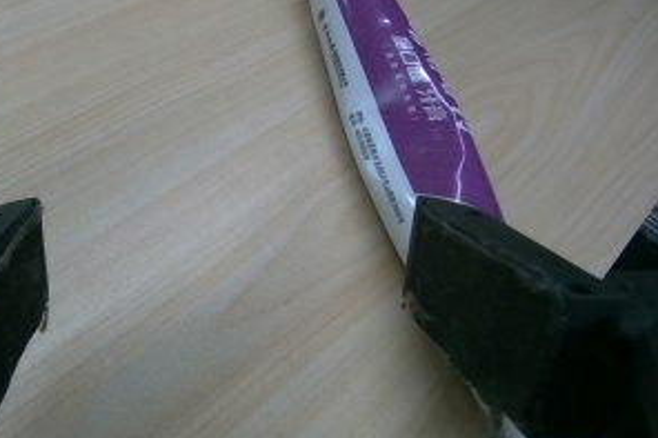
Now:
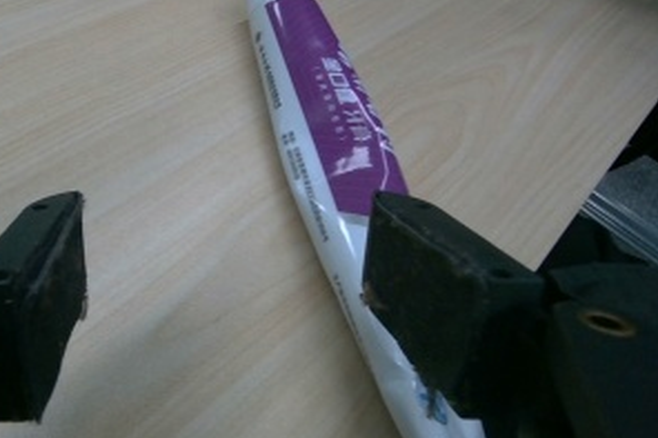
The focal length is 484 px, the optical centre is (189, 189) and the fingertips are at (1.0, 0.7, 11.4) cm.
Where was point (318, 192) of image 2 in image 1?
[391, 172]
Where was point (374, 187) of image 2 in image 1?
[449, 169]
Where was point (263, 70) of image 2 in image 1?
[327, 48]
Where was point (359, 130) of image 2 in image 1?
[433, 109]
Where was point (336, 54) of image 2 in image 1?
[406, 32]
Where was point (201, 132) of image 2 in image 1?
[264, 111]
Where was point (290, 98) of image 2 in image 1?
[357, 77]
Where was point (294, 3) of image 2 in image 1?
out of view
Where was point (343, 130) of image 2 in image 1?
[415, 109]
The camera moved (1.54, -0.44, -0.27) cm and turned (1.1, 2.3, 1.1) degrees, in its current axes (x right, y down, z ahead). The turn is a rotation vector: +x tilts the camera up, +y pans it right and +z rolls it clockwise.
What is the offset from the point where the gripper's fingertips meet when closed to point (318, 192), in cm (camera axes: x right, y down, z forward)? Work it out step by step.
Same point in image 1: (391, 172)
Lens distortion: small
Corrected for the turn = (391, 172) rotated by (-1.1, -2.3, -1.1) degrees = (368, 178)
Parallax in x = 368 - 318 = 50 px
Pixels from centre = 368 - 189 = 179 px
Depth = (focal length × move right - pixels from centre × move ahead) / parallax = (484 × 1.54 - 179 × (-0.27)) / 50 = (745.36 - (-48.33)) / 50 = 793.69 / 50 = 15.9 cm
Right of the camera = (x - centre x) × depth / focal length = (318 - 189) × 15.9 / 484 = 4.2 cm
Down from the camera = (y - centre y) × depth / focal length = (192 - 189) × 15.9 / 484 = 0.1 cm
Offset = (right, down, depth) - fingertips = (4.2, 0.1, 15.9) - (1.0, 0.7, 11.4) = (3.2, -0.6, 4.5) cm
If I closed now, would that point be between the fingertips? no
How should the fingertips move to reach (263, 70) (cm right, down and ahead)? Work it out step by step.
Same point in image 1: (327, 48)
Lens distortion: small
Corrected for the turn = (327, 48) rotated by (-1.1, -2.3, -1.1) degrees = (303, 57)
Parallax in x = 303 - 263 = 40 px
Pixels from centre = 303 - 189 = 114 px
Depth = (focal length × move right - pixels from centre × move ahead) / parallax = (484 × 1.54 - 114 × (-0.27)) / 40 = (745.36 - (-30.78)) / 40 = 776.14 / 40 = 19.4 cm
Right of the camera = (x - centre x) × depth / focal length = (263 - 189) × 19.4 / 484 = 3.0 cm
Down from the camera = (y - centre y) × depth / focal length = (70 - 189) × 19.4 / 484 = -4.8 cm
Offset = (right, down, depth) - fingertips = (3.0, -4.8, 19.4) - (1.0, 0.7, 11.4) = (2.0, -5.5, 8.0) cm
If I closed now, would that point be between the fingertips? no
